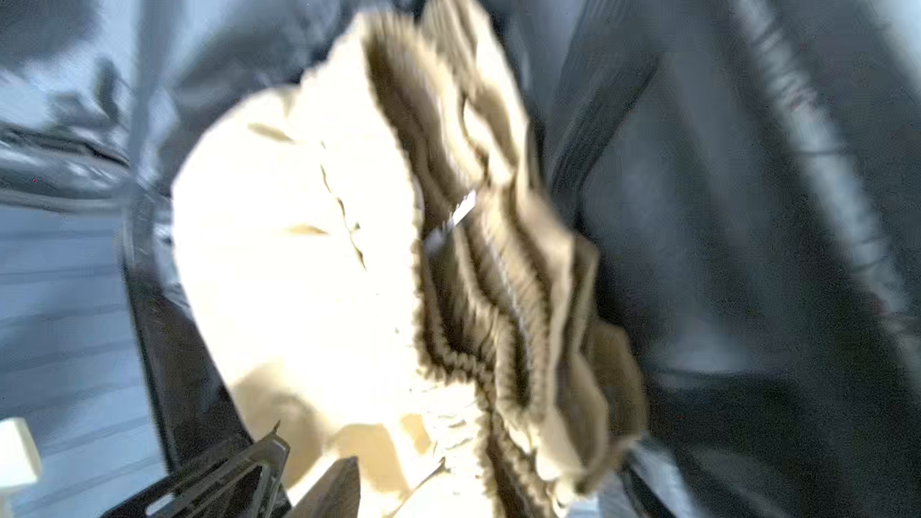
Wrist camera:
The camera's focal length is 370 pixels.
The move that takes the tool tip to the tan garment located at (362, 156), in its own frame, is 38 millimeters left, 63 millimeters up and 67 millimeters forward.
